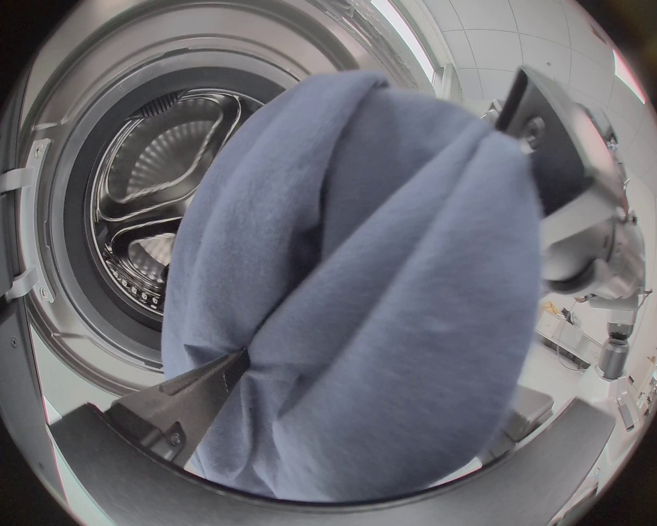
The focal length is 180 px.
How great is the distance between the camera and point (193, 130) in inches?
10.11

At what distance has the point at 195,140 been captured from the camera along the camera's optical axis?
0.265 metres

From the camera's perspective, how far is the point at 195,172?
0.288 m

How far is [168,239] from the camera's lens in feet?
1.041

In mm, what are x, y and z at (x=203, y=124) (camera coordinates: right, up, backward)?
(-260, 290, -264)

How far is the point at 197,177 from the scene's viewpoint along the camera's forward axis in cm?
29.4

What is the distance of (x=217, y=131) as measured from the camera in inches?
11.22

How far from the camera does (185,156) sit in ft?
0.868

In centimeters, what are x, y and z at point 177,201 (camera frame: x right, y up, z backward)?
(-31.3, 12.6, -28.9)

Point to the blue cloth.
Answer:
(356, 287)

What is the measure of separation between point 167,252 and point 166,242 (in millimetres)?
24

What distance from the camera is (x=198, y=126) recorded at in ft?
0.850
